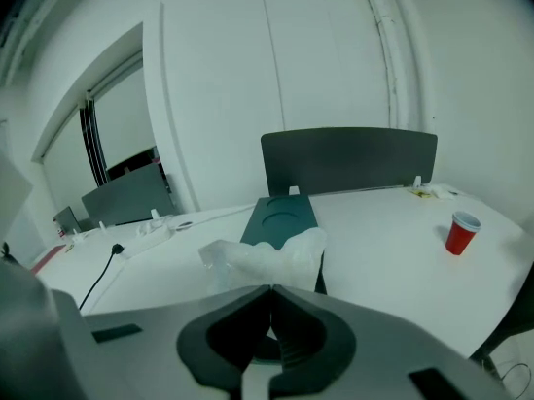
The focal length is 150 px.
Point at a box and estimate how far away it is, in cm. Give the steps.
Position in the image: (279, 220)
Endpoints: (247, 225), (315, 220)
Size in the image = sqrt((315 - 247)**2 + (225 - 220)**2) = 68 px
Real size ~ 14.9 cm
Distance from the camera = focal length * real size / size in the image = 150 * 14.9 / 68 = 32.9 cm
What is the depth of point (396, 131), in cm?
43.7
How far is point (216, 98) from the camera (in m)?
0.477
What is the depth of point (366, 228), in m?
0.363
